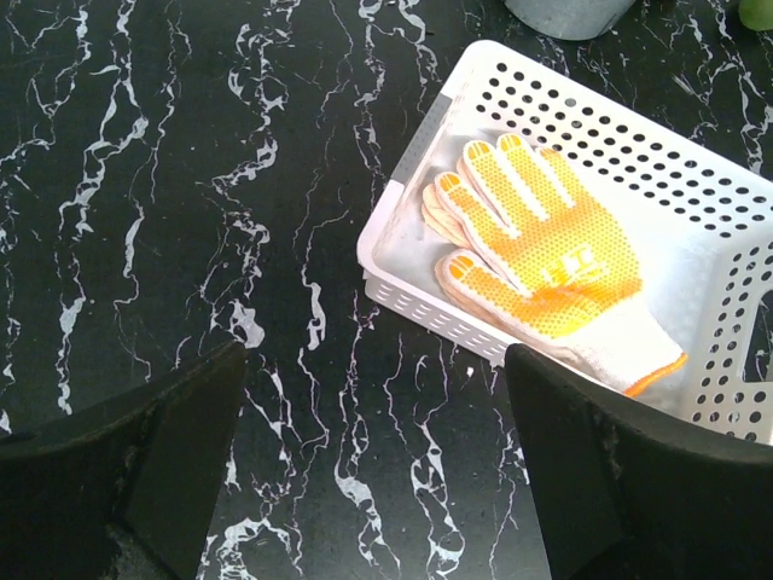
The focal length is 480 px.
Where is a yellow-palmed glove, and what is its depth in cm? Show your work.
Location: (548, 272)
Edges: (458, 171), (644, 389)
Span in the image = √((644 − 458)² + (389 − 171)²) = 287 px
Physical span ≈ 21.6 cm
Distance from the camera = focal length × physical span ÷ span in the image = 480 × 21.6 ÷ 287 = 36.1 cm
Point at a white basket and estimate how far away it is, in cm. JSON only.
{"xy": [707, 262], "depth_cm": 41.7}
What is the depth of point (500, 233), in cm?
37.2
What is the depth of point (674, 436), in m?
0.08
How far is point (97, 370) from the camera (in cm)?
33.4
